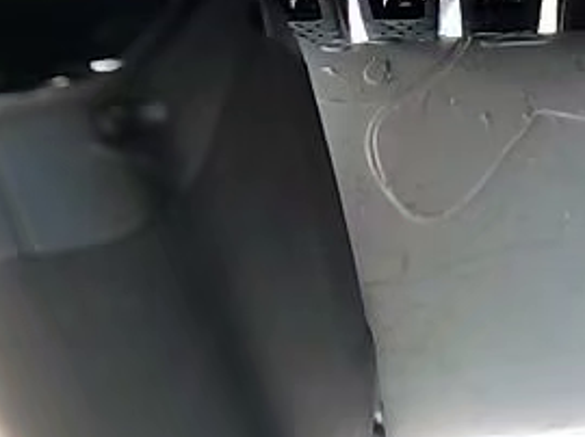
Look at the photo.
The depth of the surface at (362, 416) is 3 inches.
Depth comparison of the surface at (308, 9) and the surface at (321, 293): the farther is the surface at (308, 9).
The distance between the lens and the surface at (445, 394) is 3 inches.
The camera is separated from the cup near (542, 243) by 3 inches.
